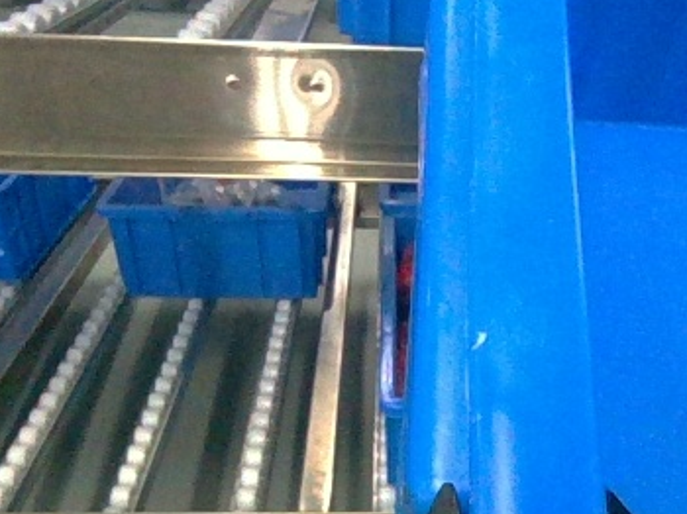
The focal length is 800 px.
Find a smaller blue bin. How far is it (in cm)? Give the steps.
Position in the image: (175, 250)
Opposite edges: (112, 237), (325, 242)
Apparent size = sqrt((325 - 112)^2 + (242 - 237)^2) = 213 px
True size ≈ 32.0 cm
Distance from the camera = focal length * true size / apparent size = 800 * 32.0 / 213 = 120.2 cm
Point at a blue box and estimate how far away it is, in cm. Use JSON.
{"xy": [18, 214], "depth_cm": 123.0}
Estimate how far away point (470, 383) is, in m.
0.10
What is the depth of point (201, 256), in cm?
120.4
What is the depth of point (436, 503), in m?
0.09
